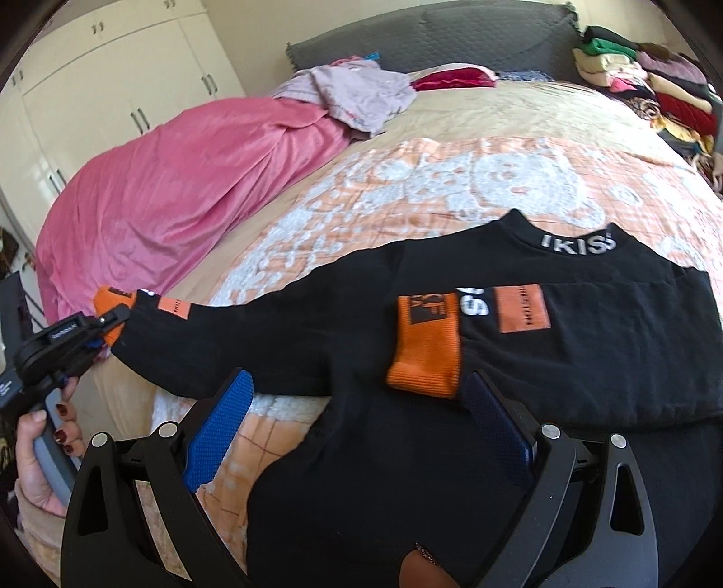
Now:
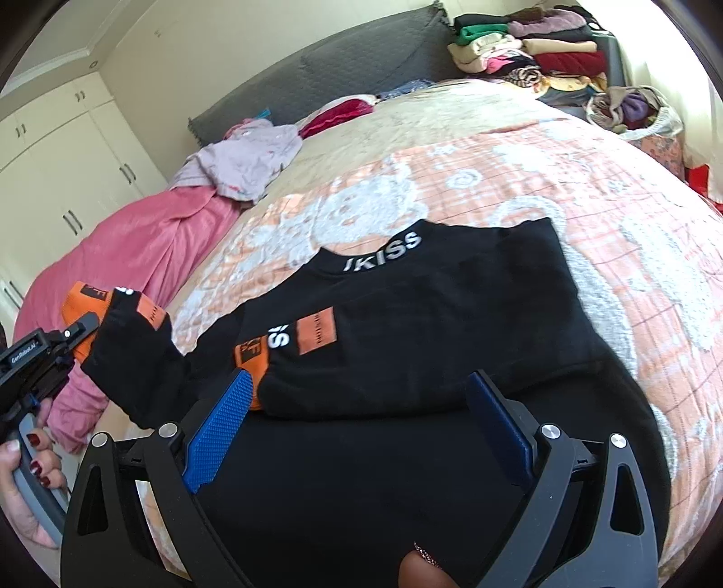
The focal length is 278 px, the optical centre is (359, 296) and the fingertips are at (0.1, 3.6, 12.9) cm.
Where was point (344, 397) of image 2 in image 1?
[571, 401]
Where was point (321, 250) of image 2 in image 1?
[513, 212]
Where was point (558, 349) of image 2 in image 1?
[719, 393]
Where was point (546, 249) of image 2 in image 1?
[709, 301]
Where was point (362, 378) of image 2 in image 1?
[590, 383]
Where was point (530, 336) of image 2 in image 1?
[703, 376]
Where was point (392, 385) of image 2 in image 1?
[617, 396]
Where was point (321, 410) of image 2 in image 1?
[550, 415]
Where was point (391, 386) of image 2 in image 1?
[617, 398]
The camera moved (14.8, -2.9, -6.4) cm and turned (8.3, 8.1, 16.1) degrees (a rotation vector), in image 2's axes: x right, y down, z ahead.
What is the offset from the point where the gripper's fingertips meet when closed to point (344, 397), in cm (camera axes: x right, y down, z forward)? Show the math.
In image 1: (571, 401)
Lens distortion: too large to triangulate
Depth by eye ≈ 20.0 cm
Right of the camera ≈ -1.1 cm
Down from the camera ≈ 7.6 cm
From the fingertips = (right, down, depth) − fingertips = (-1.1, 7.6, 20.0) − (0.1, 3.6, 12.9) = (-1.2, 4.0, 7.1) cm
Would the fingertips close on that exact spot? no
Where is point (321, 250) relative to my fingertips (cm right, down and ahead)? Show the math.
In image 1: (513, 212)
Lens distortion: too large to triangulate
Depth by eye ≈ 34.8 cm
Right of the camera = (x − centre x) × depth / focal length = (321 − 359) × 34.8 / 278 = -4.8 cm
Down from the camera = (y − centre y) × depth / focal length = (250 − 296) × 34.8 / 278 = -5.8 cm
From the fingertips = (right, down, depth) − fingertips = (-4.8, -5.8, 34.8) − (0.1, 3.6, 12.9) = (-4.9, -9.4, 21.9) cm
Would the fingertips close on that exact spot? no
